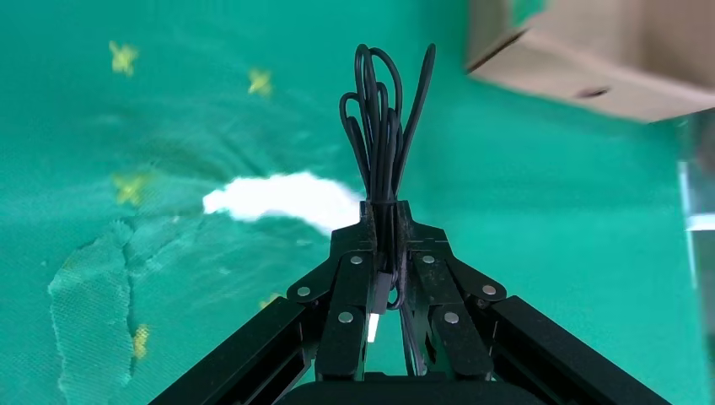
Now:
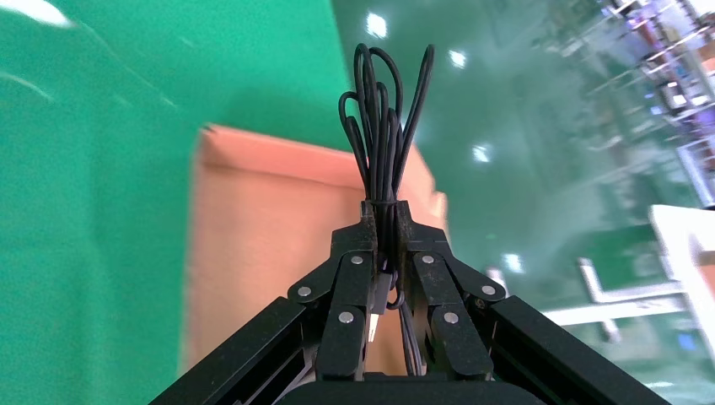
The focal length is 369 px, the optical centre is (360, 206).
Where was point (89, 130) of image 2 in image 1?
out of view
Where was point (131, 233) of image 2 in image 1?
out of view
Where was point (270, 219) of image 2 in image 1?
out of view
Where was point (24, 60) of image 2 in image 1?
out of view
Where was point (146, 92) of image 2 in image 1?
out of view
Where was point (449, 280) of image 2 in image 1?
on the gripper
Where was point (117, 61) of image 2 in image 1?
out of view
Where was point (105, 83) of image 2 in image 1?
out of view
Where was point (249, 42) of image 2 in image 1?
out of view
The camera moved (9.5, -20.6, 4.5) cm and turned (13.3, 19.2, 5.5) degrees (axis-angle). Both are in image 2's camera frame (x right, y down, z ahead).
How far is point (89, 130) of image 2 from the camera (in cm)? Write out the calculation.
Match in image 1: out of view, so can't triangulate
Depth by eye ≈ 27.1 cm
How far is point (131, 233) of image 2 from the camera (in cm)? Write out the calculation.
Match in image 1: out of view, so can't triangulate
Depth by eye ≈ 26.2 cm
